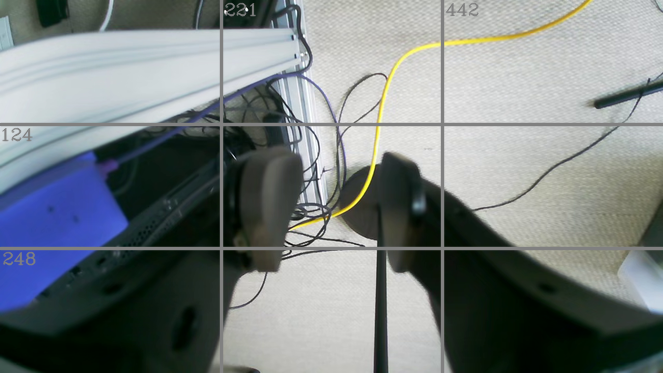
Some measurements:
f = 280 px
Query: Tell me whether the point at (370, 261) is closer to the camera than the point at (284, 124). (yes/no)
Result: no
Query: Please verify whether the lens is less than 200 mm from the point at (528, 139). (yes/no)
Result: no
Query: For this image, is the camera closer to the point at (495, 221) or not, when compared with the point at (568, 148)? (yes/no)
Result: no
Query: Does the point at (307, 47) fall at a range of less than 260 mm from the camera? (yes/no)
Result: no
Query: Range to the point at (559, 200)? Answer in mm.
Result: 611 mm
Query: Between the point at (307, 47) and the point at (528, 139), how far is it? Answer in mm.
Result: 468 mm
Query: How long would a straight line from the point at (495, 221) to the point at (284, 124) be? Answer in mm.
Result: 533 mm
